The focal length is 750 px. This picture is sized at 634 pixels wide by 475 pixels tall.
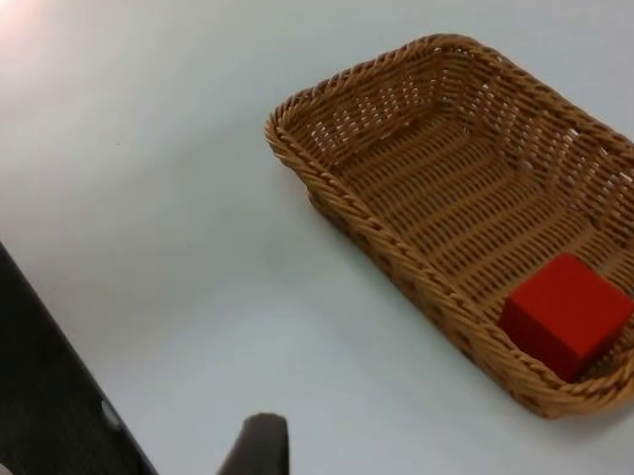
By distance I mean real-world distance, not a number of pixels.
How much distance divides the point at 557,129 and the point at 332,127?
15.5 centimetres

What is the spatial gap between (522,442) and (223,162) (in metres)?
0.303

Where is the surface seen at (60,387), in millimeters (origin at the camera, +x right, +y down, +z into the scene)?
(-457, 268, 1322)

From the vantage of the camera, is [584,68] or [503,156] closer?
[503,156]

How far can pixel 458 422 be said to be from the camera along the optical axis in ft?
1.395

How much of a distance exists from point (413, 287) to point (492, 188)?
0.413 ft

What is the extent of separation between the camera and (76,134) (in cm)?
60.8

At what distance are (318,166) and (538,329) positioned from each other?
17.1cm

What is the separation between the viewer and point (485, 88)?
56.6cm

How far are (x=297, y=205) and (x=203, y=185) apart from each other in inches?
2.96

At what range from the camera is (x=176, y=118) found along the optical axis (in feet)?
2.037

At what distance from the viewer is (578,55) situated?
2.215 feet

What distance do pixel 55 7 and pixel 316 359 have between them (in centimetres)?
48.7

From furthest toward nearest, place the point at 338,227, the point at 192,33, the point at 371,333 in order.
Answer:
1. the point at 192,33
2. the point at 338,227
3. the point at 371,333

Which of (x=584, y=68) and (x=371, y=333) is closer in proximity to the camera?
(x=371, y=333)

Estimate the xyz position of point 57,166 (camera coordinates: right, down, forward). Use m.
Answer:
(-0.202, -0.055, 0.581)

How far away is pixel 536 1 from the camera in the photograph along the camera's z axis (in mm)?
739

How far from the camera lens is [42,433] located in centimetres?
125.9

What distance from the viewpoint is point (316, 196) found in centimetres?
52.2

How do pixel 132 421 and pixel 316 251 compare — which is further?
pixel 316 251

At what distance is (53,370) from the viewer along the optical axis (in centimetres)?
134.9

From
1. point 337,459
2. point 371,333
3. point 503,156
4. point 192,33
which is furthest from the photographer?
point 192,33

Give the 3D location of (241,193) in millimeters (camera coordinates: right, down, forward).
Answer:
(-56, -33, 559)
